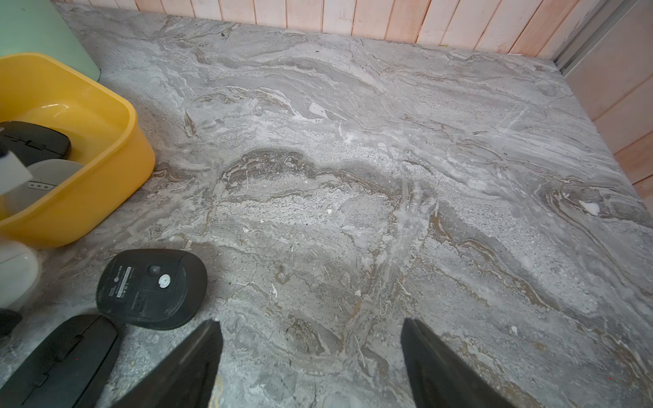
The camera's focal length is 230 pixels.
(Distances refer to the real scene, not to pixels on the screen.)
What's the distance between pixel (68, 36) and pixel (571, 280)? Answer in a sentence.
I'd say 687 mm.
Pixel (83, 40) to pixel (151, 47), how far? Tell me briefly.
Somewhere around 132 mm.
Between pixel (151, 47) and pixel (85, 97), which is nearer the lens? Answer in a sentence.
That would be pixel (85, 97).
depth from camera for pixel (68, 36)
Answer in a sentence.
I'd say 324 mm.
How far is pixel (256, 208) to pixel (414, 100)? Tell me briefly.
roughly 297 mm
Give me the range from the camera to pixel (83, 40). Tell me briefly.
Somewhere near 425 mm.
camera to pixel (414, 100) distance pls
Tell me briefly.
Roughly 367 mm from the viewpoint.
